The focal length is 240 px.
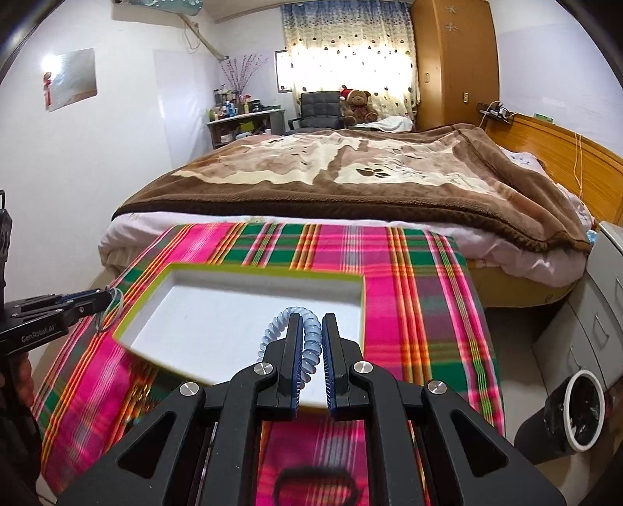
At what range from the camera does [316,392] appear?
18.8 centimetres

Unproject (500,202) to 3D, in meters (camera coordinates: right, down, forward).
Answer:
(0.518, -0.159, 0.486)

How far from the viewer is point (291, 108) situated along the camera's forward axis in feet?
7.389

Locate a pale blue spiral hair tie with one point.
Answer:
(308,343)

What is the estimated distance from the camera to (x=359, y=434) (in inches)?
6.19

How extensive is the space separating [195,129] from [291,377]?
251.0 cm

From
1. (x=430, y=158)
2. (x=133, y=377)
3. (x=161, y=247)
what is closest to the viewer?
(x=133, y=377)

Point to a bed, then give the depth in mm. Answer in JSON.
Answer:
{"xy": [351, 174], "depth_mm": 817}

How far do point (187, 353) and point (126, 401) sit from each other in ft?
0.334

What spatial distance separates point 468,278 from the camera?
0.278 metres

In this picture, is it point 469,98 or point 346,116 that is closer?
point 469,98

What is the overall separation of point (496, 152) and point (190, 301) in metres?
1.299

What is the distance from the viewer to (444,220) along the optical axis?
0.466m

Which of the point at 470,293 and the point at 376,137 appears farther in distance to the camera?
the point at 376,137

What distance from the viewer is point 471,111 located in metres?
1.282

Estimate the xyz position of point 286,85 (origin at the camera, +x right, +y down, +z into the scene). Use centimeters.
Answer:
(-25.1, -191.7, 209.4)

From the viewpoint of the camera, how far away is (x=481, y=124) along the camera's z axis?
119.2 centimetres

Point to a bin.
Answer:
(576,413)

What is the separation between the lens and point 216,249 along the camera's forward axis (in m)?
0.390

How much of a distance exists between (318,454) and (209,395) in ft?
0.475
